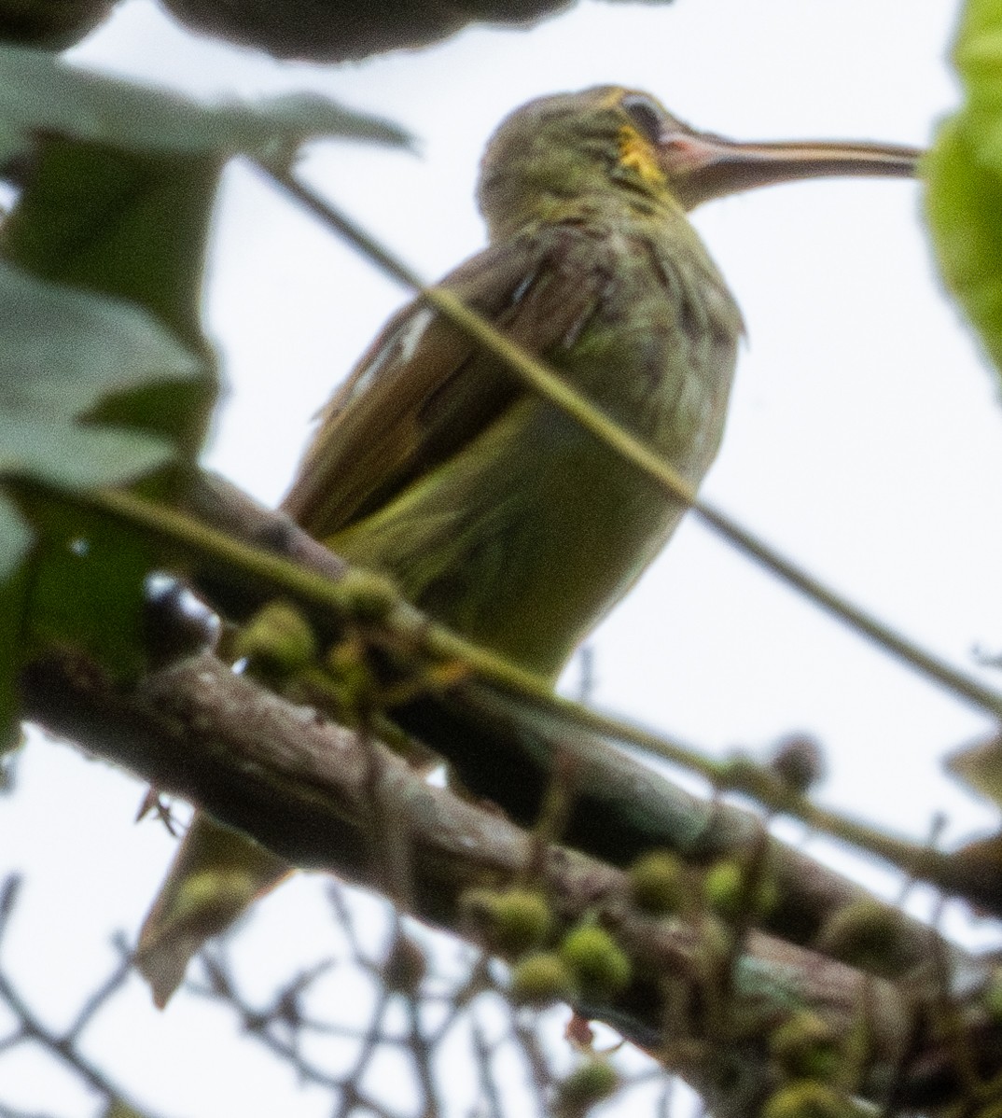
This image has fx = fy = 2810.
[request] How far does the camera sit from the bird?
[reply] about 37.6cm
